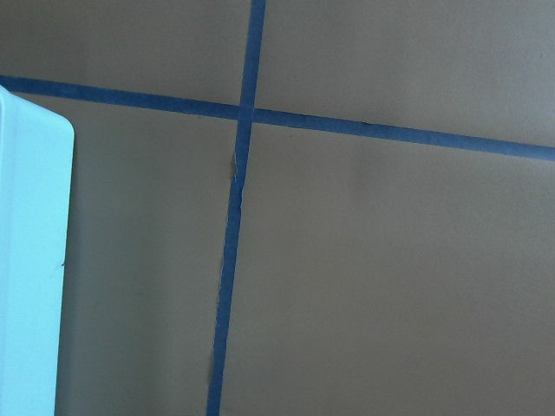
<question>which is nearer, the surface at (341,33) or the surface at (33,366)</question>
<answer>the surface at (33,366)</answer>
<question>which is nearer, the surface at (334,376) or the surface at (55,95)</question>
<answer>the surface at (55,95)</answer>
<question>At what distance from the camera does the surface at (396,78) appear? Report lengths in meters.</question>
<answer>about 0.294 m</answer>
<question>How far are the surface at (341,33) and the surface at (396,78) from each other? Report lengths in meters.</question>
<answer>about 0.052 m</answer>
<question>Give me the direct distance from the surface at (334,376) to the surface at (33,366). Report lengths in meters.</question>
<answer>about 0.210 m</answer>
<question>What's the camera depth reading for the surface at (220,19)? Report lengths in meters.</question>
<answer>about 0.278 m</answer>
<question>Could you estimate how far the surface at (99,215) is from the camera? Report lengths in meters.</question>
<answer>about 0.285 m</answer>
